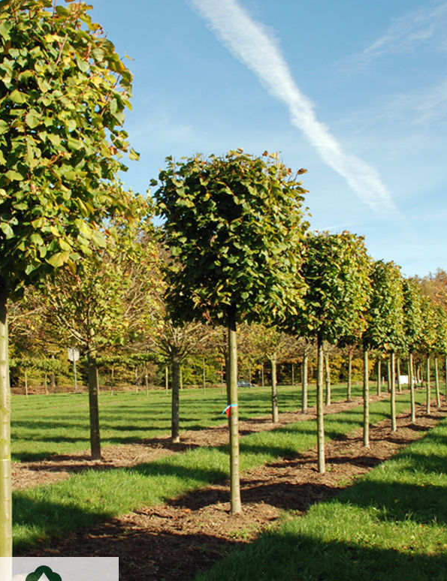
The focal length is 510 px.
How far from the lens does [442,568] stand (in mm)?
5052

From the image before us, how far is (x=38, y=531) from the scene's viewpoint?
6491mm

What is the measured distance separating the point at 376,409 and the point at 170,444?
12.3m

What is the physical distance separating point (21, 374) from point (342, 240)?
4537 cm

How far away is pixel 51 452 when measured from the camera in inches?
551

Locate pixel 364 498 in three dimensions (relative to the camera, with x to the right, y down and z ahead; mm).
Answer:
(2196, 3230, 7786)

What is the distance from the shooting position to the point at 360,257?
12.0 metres

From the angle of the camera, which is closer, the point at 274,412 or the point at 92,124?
the point at 92,124

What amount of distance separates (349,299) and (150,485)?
5.36 metres

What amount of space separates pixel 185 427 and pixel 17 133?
1665 centimetres

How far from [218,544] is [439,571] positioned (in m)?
2.64

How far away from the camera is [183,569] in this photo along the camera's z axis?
5585mm

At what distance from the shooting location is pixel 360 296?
1116 centimetres

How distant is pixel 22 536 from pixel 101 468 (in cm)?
521

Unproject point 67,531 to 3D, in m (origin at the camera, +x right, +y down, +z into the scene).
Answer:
(-2.12, 3.26, 6.80)

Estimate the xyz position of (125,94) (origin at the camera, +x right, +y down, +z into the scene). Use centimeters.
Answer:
(-84, -169, 442)

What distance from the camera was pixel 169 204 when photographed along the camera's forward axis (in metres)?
7.67

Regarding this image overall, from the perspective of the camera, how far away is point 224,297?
7.31m

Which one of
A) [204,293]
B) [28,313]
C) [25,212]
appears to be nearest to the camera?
[25,212]

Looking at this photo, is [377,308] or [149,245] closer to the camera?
[149,245]

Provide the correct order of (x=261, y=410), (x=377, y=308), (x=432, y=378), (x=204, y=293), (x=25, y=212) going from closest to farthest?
(x=25, y=212), (x=204, y=293), (x=377, y=308), (x=261, y=410), (x=432, y=378)

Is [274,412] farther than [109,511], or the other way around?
[274,412]

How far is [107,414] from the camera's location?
2513 cm
